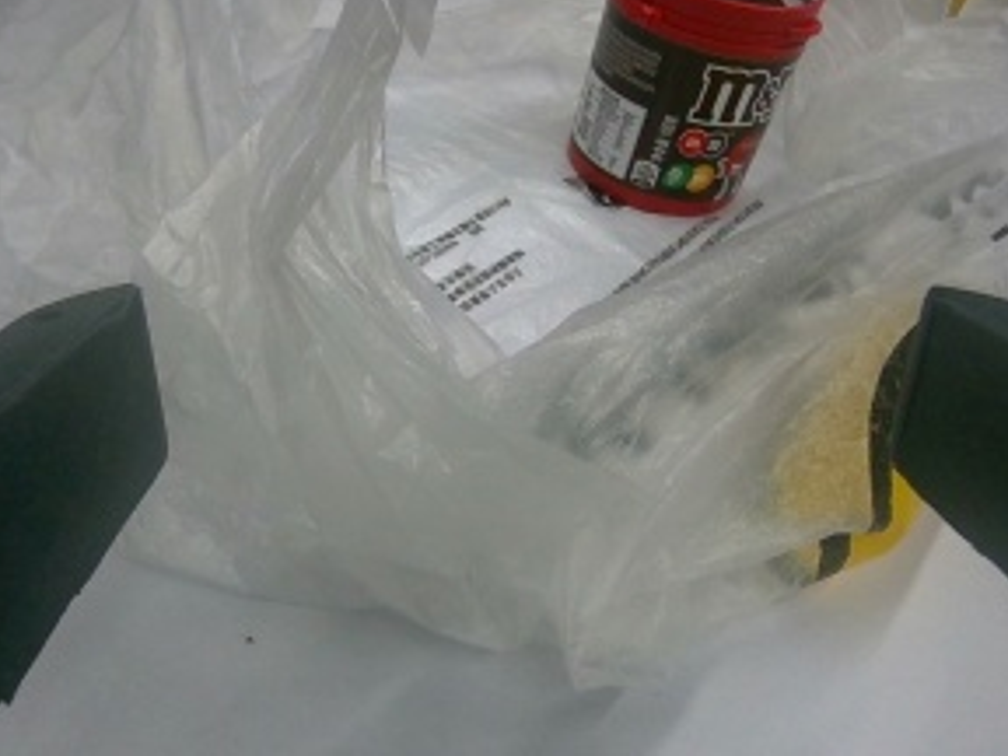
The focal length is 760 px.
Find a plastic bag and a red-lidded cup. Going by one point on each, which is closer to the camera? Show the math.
Plastic bag: pixel (582, 491), depth ~ 12.8 cm
Red-lidded cup: pixel (708, 26), depth ~ 22.0 cm
Depths: 12.8 < 22.0
Closer: plastic bag
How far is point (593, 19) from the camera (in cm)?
33.9
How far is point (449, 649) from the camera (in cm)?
14.6
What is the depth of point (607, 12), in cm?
24.0
